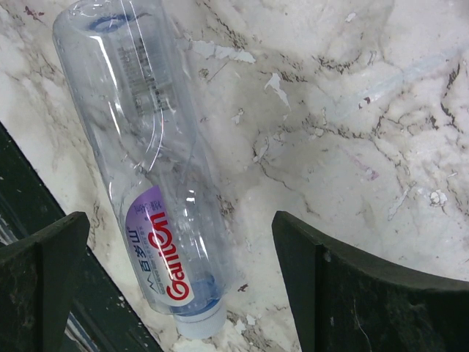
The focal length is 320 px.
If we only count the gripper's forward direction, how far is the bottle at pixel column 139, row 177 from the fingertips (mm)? 13mm from the fingertips.
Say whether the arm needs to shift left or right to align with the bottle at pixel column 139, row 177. Left, judging by the image.
